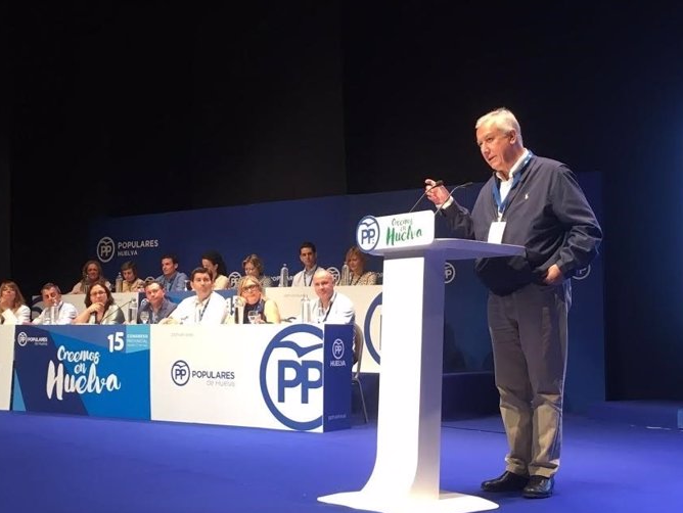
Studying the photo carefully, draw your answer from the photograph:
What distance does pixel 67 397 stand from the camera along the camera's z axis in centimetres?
712

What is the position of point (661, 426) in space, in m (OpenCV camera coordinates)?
(2.11, 1.12, 6.01)

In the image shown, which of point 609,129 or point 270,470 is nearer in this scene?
point 270,470

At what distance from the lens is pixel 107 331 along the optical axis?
691 centimetres

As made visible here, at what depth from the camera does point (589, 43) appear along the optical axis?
724cm

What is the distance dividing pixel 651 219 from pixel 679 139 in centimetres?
62

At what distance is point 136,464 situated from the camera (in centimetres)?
440

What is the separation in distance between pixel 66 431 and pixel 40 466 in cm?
155

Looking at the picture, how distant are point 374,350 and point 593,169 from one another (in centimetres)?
233

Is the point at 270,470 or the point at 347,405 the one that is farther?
the point at 347,405

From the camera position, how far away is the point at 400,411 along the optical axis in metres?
3.14

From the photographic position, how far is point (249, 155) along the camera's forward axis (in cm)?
1020

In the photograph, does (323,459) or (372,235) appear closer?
(372,235)

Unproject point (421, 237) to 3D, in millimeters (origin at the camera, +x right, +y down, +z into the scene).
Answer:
(267, -63, 3039)

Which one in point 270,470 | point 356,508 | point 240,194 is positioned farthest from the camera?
point 240,194

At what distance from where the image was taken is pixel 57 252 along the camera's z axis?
11.1 metres

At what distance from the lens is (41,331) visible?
731cm

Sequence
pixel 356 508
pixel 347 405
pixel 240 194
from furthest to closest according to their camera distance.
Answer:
pixel 240 194 → pixel 347 405 → pixel 356 508

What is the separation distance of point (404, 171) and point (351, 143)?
0.70m

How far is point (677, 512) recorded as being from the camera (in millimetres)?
3108

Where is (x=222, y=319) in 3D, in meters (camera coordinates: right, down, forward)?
(-0.87, 0.46, 6.70)

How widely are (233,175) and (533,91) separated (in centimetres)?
403

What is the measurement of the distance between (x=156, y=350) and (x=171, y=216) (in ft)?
12.7
